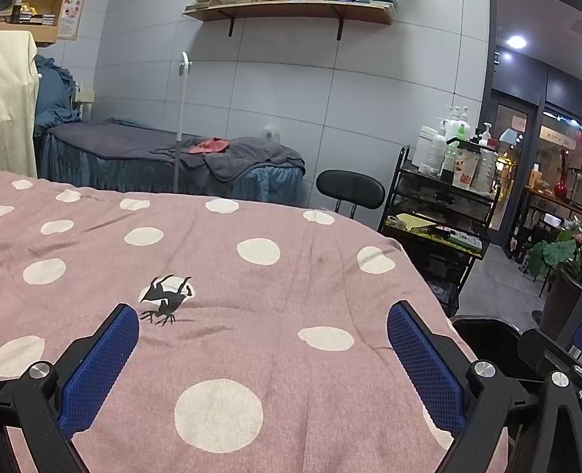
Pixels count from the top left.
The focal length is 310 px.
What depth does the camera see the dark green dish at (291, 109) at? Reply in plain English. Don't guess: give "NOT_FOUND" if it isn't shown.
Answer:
NOT_FOUND
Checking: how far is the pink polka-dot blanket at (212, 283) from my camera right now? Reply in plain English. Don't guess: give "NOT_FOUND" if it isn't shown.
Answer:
The picture puts the pink polka-dot blanket at (212, 283) at a depth of 38.3 cm.
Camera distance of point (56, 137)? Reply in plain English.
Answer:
Relative to the camera, point (56, 137) sits at a depth of 140.1 cm.
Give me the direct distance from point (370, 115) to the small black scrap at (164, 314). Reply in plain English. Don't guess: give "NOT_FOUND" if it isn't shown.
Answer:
Measured point to point, point (370, 115) and the small black scrap at (164, 314) are 133.3 cm apart.
